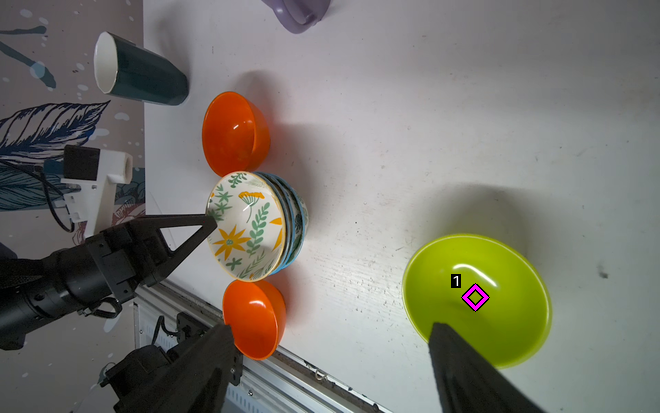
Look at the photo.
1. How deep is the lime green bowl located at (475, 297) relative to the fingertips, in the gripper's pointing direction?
approx. 11.0 centimeters
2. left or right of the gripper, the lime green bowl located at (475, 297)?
right
